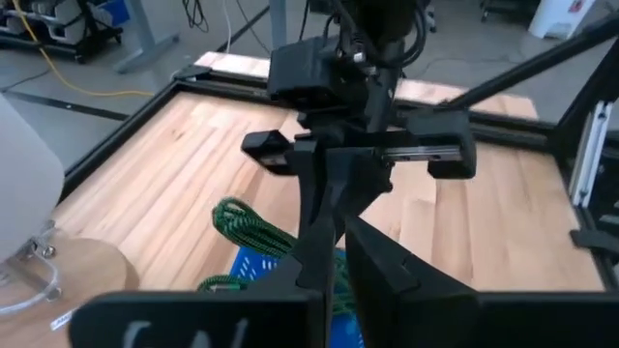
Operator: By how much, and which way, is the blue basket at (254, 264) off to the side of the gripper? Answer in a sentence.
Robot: With respect to the gripper tips, the lateral displacement of the blue basket at (254, 264) is 7.4 cm left.
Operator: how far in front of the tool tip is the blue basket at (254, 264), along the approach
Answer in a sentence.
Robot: Projected onto the approach axis, the distance from the fingertips to the blue basket at (254, 264) comes to 19.6 cm.
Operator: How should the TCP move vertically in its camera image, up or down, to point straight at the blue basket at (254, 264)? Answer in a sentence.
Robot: In image space, the end effector points at the blue basket at (254, 264) after moving down.
